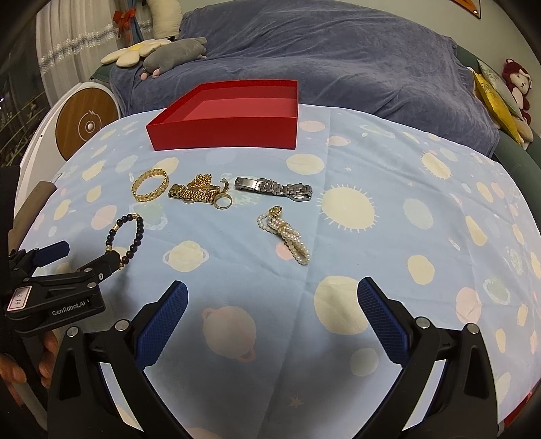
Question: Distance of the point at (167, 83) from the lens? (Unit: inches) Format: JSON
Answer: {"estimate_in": 31.5}

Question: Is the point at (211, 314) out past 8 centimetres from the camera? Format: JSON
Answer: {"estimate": true}

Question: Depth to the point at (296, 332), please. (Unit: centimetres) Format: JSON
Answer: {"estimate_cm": 13.8}

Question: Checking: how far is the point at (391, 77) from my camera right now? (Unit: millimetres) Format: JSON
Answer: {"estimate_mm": 702}

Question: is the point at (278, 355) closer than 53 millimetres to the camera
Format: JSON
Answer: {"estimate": false}

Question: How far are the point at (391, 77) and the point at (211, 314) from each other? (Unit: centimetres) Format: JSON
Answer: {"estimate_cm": 112.6}

